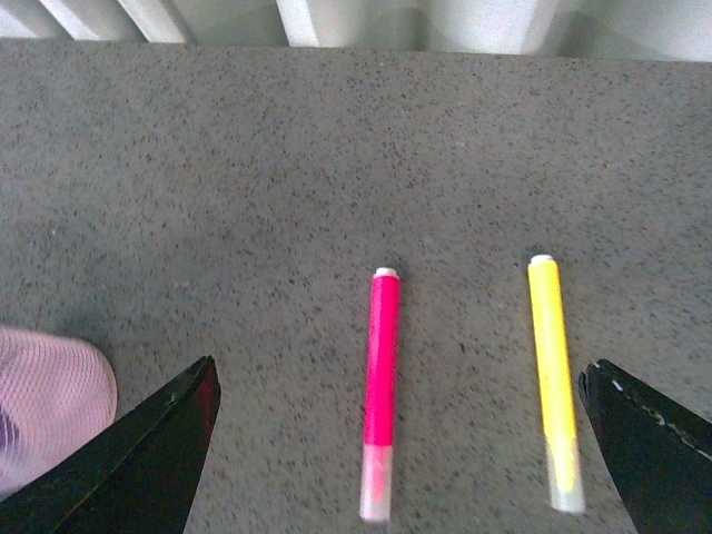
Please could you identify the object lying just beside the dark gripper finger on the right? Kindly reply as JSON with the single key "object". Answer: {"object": "yellow pen"}
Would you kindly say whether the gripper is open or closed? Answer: It is open.
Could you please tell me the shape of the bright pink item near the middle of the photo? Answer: It is long, thin and straight, like a narrow stick.
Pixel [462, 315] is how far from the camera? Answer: 9.9in.
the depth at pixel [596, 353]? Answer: 9.4in.
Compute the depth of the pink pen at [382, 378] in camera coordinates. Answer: 9.3in.
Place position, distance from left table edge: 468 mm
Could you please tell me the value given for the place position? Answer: 468 mm
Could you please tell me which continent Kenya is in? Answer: Kenya is in Africa.
